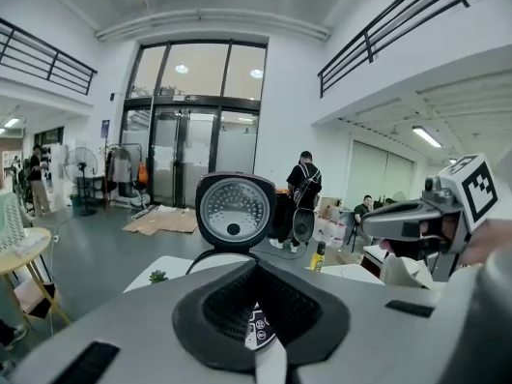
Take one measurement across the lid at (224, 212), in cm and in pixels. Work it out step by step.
Actual span: about 25.9 cm
Opposite edges: (195, 212), (273, 212)
Apparent span = 273 - 195 = 78 px
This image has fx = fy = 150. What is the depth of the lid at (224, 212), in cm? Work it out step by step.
Depth = focal length * actual span / apparent span = 150 * 25.9 / 78 = 49.8 cm
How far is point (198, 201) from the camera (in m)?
0.440
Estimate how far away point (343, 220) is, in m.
2.883
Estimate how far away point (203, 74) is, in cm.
283.7
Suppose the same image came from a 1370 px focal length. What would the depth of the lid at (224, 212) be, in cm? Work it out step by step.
Depth = focal length * actual span / apparent span = 1370 * 25.9 / 78 = 454.9 cm
